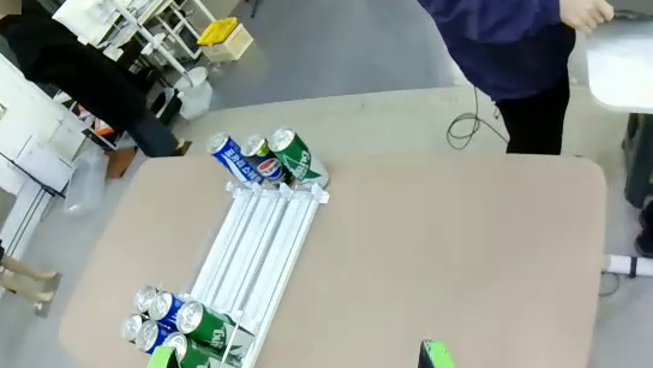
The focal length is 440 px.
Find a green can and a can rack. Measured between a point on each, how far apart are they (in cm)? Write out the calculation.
Green can: pixel (197, 321), depth ≈ 60.0 cm
Can rack: pixel (245, 271), depth ≈ 79.2 cm
Offset in the image plane ≈ 6.6 cm
Depth offset = 79.2 − 60.0 = 19.2 cm
Straight-line distance = √(offset in the image plane² + depth offset²) = √(6.6² + 19.2²) = 20.3 cm
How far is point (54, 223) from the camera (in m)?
3.678
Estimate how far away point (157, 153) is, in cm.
284.5
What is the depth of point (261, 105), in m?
2.771
